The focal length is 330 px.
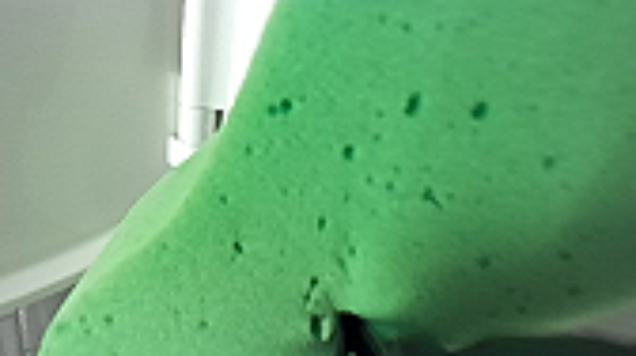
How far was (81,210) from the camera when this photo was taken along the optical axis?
0.612ft

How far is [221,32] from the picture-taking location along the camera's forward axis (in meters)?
0.17

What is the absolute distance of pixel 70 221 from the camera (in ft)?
0.60

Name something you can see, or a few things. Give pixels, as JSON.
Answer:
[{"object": "sponge", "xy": [399, 191]}]
